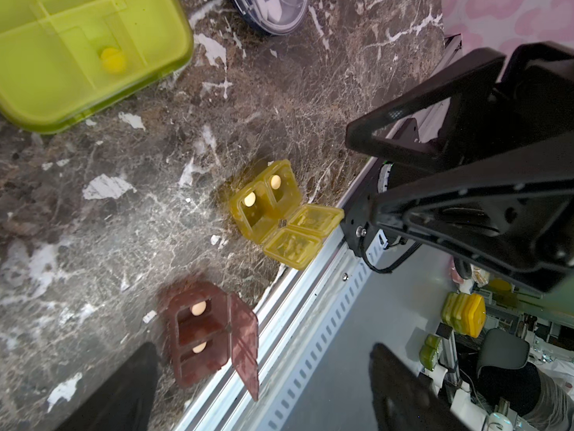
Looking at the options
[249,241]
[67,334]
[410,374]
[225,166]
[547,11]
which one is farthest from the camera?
[547,11]

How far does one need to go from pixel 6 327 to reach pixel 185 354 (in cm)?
9.5

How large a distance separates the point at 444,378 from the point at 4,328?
2.939 ft

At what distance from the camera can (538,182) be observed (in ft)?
0.32

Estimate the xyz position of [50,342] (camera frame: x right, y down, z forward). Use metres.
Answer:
(-0.128, 0.064, 0.132)

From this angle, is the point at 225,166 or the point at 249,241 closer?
the point at 225,166

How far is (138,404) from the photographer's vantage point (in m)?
0.08

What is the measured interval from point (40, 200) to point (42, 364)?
3.28 inches

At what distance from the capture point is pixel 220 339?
18.8 centimetres

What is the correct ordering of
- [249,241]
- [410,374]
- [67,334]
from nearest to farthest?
[410,374]
[67,334]
[249,241]

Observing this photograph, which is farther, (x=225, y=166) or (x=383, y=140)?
(x=225, y=166)

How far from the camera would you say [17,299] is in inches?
4.67

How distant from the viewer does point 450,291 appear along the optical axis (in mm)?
689

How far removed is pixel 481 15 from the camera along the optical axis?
0.46 meters

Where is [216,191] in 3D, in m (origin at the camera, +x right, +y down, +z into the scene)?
(-0.053, -0.017, 0.189)

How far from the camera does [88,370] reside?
14.7 centimetres

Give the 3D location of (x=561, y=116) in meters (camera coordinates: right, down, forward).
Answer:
(0.112, -0.038, 0.119)

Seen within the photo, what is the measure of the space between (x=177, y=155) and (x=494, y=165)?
6.29 inches

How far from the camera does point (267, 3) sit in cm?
17.3

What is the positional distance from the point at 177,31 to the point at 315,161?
0.535 ft

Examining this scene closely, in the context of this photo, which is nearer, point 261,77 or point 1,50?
point 1,50

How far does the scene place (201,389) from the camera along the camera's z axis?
21.0 cm

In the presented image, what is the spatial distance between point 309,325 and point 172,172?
8.45 inches
